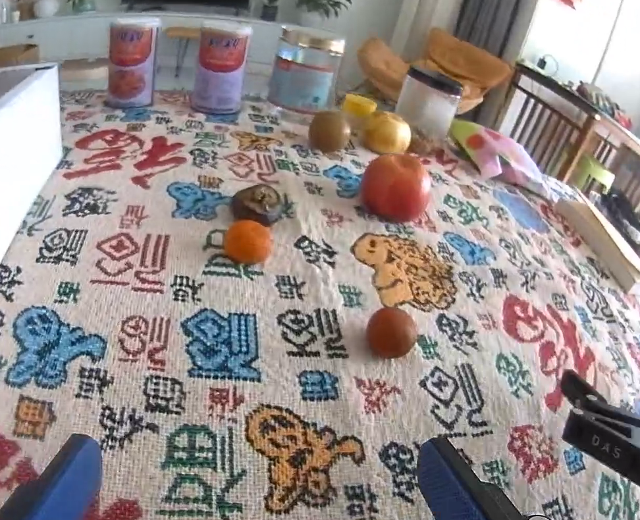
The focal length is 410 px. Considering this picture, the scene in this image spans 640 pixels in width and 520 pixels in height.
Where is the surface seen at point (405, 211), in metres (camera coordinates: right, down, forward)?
(0.078, -0.045, 0.365)

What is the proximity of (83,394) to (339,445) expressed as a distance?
135 mm

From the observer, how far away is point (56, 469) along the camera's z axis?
0.072m

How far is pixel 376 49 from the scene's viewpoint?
198.6 cm

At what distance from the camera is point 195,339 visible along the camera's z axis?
220 mm

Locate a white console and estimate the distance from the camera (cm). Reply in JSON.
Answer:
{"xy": [84, 31], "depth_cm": 210.0}

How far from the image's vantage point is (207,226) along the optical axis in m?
0.304

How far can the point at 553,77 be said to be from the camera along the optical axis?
2.031 metres

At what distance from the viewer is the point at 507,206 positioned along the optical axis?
526mm

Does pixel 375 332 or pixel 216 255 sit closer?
pixel 375 332

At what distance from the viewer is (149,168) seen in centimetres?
35.2

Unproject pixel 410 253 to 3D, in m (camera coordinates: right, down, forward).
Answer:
(0.079, -0.007, 0.350)

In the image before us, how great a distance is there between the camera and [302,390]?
0.214 metres

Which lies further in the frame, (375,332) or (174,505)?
(375,332)

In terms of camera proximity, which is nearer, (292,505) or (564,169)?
(292,505)

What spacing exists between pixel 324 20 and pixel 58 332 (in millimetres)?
2938

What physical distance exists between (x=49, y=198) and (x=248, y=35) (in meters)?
0.305

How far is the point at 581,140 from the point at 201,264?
2114 mm
